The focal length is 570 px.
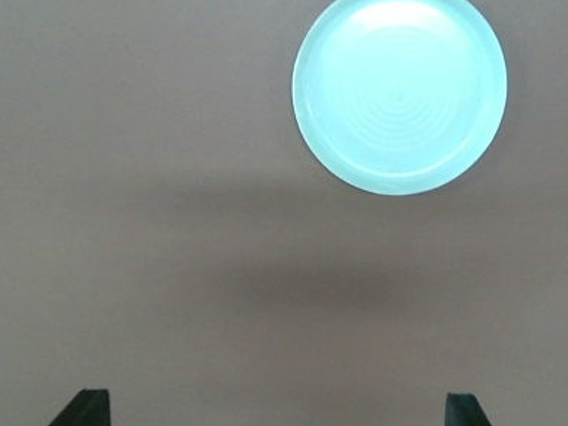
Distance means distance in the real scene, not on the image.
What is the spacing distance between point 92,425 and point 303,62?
0.395 metres

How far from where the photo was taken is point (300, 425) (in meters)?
0.588

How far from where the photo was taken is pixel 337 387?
573 mm

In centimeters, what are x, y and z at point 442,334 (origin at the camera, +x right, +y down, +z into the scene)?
(15.5, 11.8, 54.8)

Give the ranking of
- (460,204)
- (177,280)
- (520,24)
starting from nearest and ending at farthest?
(520,24)
(460,204)
(177,280)

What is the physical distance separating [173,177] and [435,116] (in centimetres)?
24.5

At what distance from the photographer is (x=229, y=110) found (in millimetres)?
510

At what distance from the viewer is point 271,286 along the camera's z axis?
55.1cm

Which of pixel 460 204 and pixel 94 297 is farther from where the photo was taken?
pixel 94 297

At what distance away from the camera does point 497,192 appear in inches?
19.96

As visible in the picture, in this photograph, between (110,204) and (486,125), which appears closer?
(486,125)

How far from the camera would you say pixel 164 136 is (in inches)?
20.55

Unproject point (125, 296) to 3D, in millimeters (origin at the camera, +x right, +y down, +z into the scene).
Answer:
(-155, 81, 568)

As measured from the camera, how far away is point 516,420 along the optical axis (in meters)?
0.565

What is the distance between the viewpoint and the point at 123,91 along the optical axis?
0.514m

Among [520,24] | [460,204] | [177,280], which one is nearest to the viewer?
[520,24]

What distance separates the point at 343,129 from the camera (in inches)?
19.72

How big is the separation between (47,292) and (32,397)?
0.397 ft

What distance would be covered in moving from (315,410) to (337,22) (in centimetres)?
37.8

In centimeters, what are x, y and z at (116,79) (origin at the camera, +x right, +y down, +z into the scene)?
(-15.0, -12.0, 51.2)

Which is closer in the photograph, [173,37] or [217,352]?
[173,37]

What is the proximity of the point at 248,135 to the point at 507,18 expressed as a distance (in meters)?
0.247
